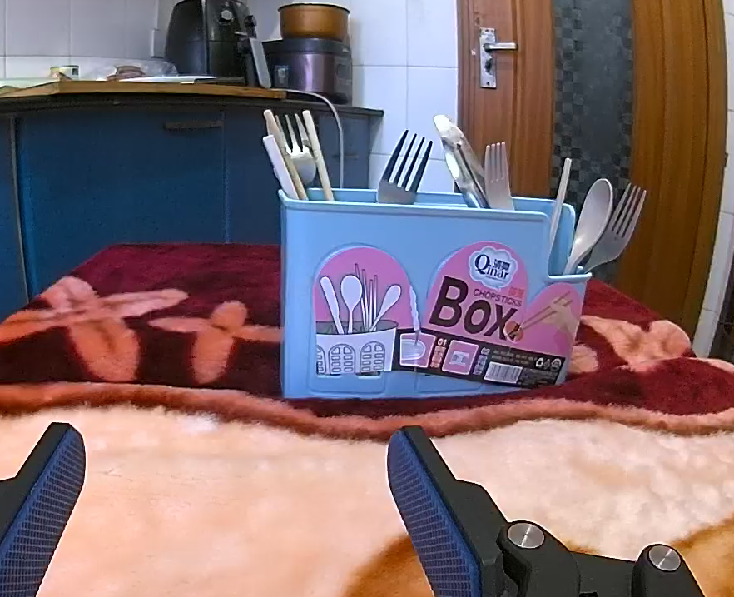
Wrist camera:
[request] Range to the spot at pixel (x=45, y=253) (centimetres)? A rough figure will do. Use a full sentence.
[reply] The distance from the camera to the spot at pixel (x=45, y=253) is 63 cm.
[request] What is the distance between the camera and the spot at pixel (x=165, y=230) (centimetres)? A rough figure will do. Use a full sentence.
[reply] In this image, the depth of the spot at pixel (x=165, y=230) is roughly 86 cm.
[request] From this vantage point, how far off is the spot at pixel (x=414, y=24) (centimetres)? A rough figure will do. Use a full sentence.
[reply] Relative to the camera, the spot at pixel (x=414, y=24) sits at a depth of 148 cm.
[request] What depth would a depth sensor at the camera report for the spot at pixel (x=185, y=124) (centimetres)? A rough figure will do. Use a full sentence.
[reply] The image puts the spot at pixel (x=185, y=124) at a depth of 84 cm.
